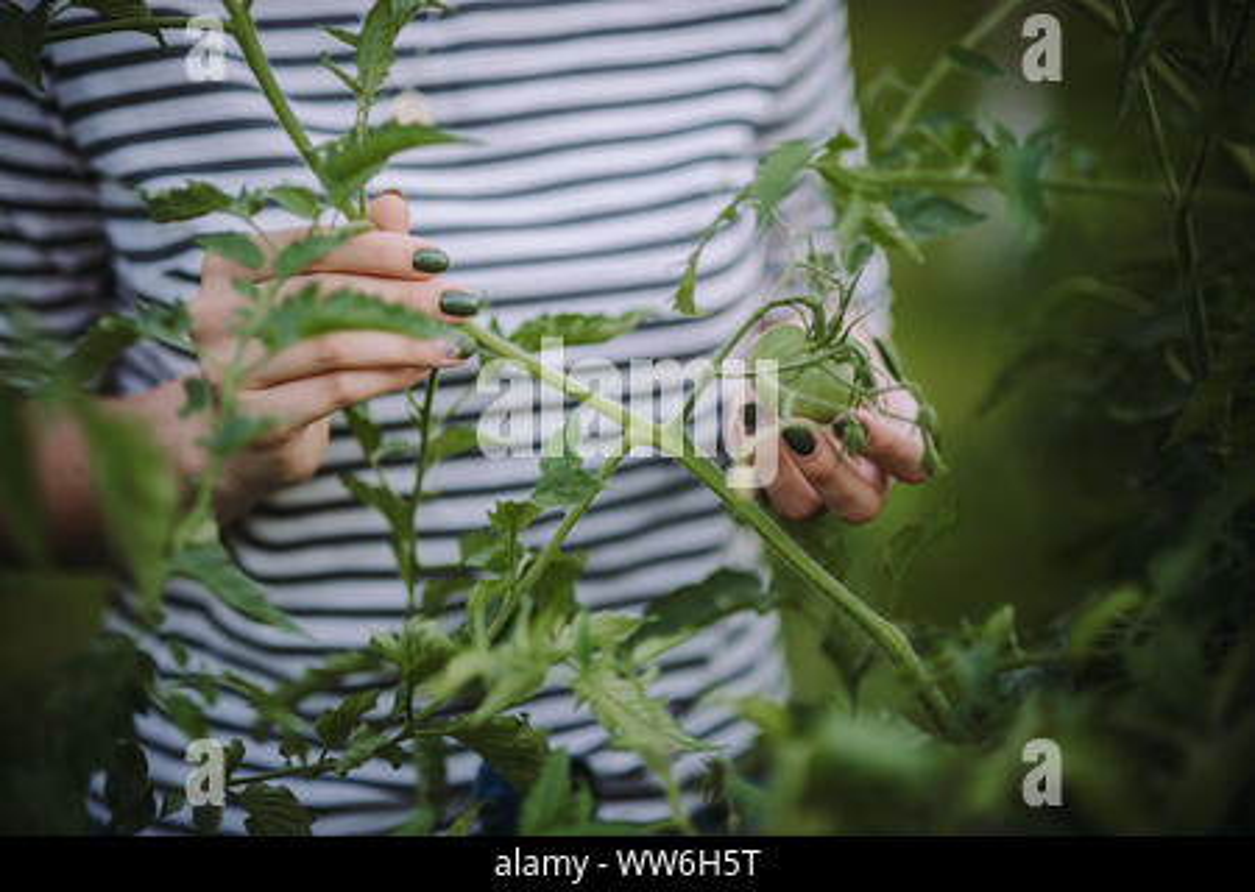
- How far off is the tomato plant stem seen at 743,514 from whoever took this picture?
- Approximately 19.1 inches.
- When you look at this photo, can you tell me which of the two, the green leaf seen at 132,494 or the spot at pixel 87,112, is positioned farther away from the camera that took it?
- The spot at pixel 87,112.
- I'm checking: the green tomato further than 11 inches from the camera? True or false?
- True.
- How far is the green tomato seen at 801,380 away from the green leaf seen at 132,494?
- Approximately 12.3 inches.
